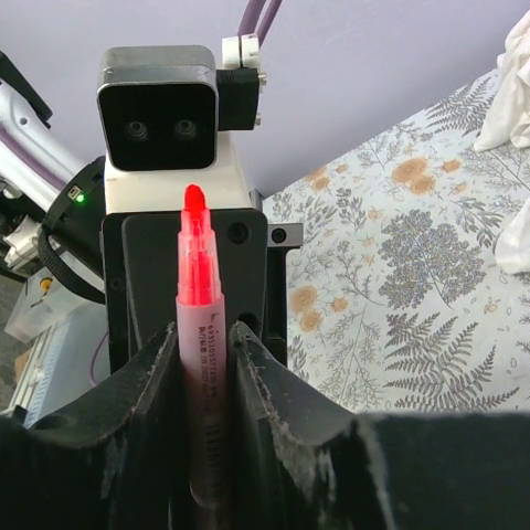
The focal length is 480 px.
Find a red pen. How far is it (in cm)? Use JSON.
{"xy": [200, 300], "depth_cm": 10.4}
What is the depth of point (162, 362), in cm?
10.5
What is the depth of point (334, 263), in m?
0.603
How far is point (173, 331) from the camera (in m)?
0.129
